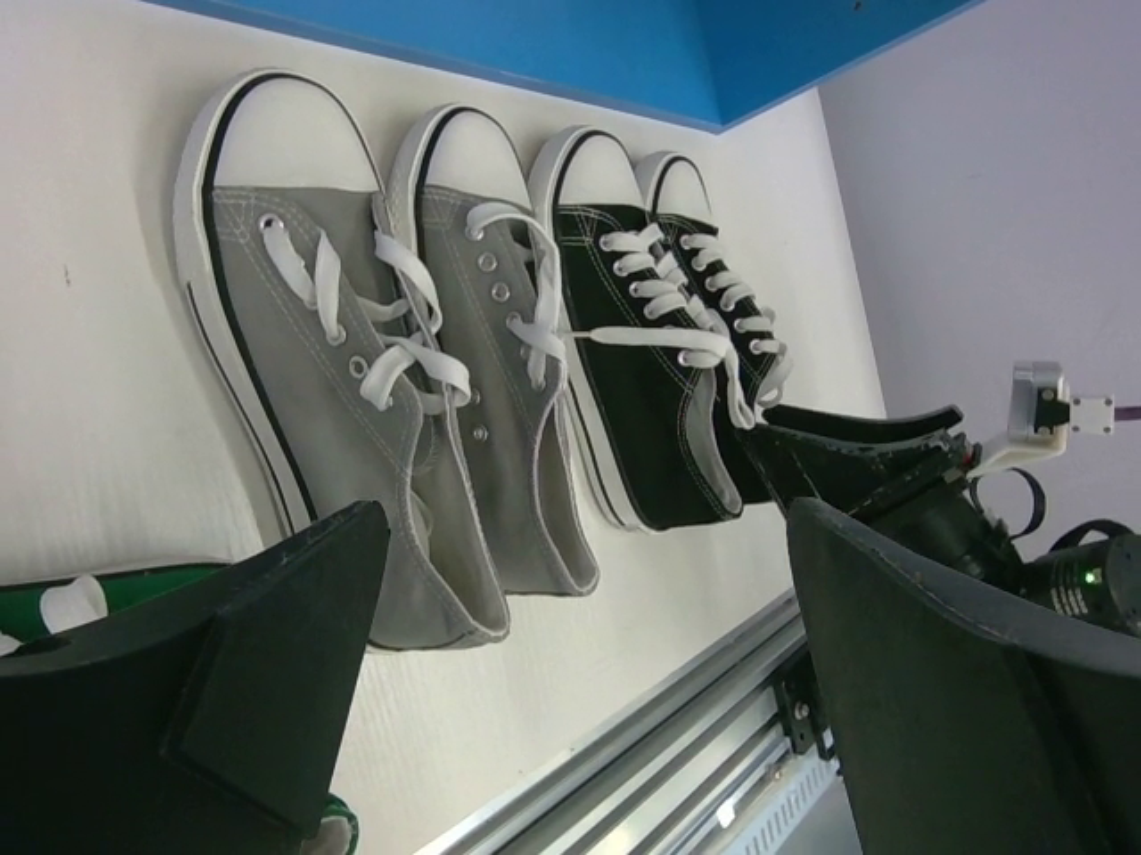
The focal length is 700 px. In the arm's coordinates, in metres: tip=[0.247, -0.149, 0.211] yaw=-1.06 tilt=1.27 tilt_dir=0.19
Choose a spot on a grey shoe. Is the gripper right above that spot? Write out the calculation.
Grey shoe: pixel (287, 284)
Spot straight below the gripper: (252, 564)
Offset right in the image ~ -0.017 m, after correcting for the viewing angle (in raw pixels, the point is right of the landing spot)
Offset up in the image ~ 0.103 m
Image right, in the arm's axes = (cos(yaw), sin(yaw)) = (cos(-1.06), sin(-1.06)) = (0.489, -0.872)
Image up, in the arm's axes = (-sin(yaw), cos(yaw)) = (0.872, 0.489)
Move = offset right * image right + offset up * image up = -0.017 * (0.489, -0.872) + 0.103 * (0.872, 0.489) = (0.082, 0.065) m
Target = tip + move = (0.247, -0.149) + (0.082, 0.065) = (0.329, -0.084) m
Distance to move = sqrt(0.082**2 + 0.065**2) = 0.105 m
Lined up (within 0.02 m)? 0.105 >= 0.02, so no
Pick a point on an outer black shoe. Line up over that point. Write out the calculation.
Outer black shoe: pixel (648, 357)
Spot straight below the gripper: (252, 564)
Offset right in the image ~ 0.187 m
Offset up in the image ~ 0.127 m
Image right, in the arm's axes = (cos(yaw), sin(yaw)) = (cos(-1.06), sin(-1.06)) = (0.489, -0.872)
Image up, in the arm's axes = (-sin(yaw), cos(yaw)) = (0.872, 0.489)
Move = offset right * image right + offset up * image up = 0.187 * (0.489, -0.872) + 0.127 * (0.872, 0.489) = (0.202, -0.101) m
Target = tip + move = (0.247, -0.149) + (0.202, -0.101) = (0.449, -0.250) m
Distance to move = sqrt(0.202**2 + (-0.101)**2) = 0.226 m
Already lined up (within 0.02 m)? 0.226 >= 0.02, so no
